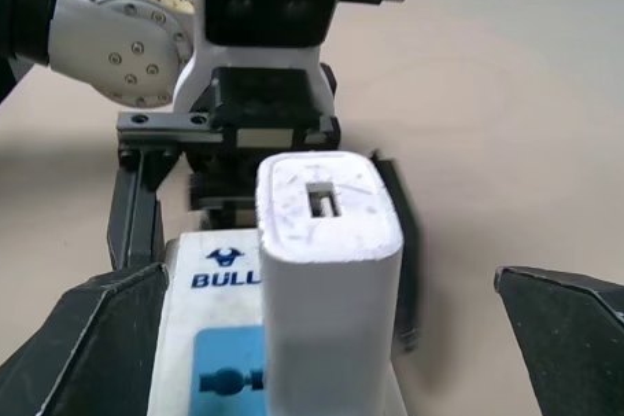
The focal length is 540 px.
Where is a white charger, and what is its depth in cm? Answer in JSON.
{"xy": [329, 228], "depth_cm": 9.3}
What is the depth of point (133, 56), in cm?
24.9
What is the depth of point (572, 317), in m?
0.079
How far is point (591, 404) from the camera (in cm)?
7.5
